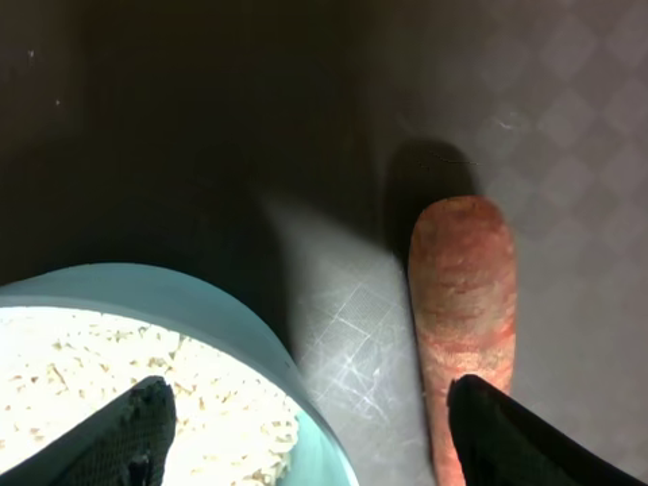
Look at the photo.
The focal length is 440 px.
is the carrot @ (465, 324) closer than 0.05 m to the camera -> no
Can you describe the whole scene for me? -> A dark, scratched surface with a faint checkered pattern on the right fills most of the view, with deep shadows across the upper left. A pale blue round container with whitish, speckled, grainy contents sits at the lower left, and a long orange-red object that looks like a carrot lies to the right. Two black gripper fingers reach in from the bottom of the picture.
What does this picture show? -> A carrot-like orange-red object lies on a dark surface near a light blue round container holding something pale and grainy, with two dark gripper fingers at the bottom edge.
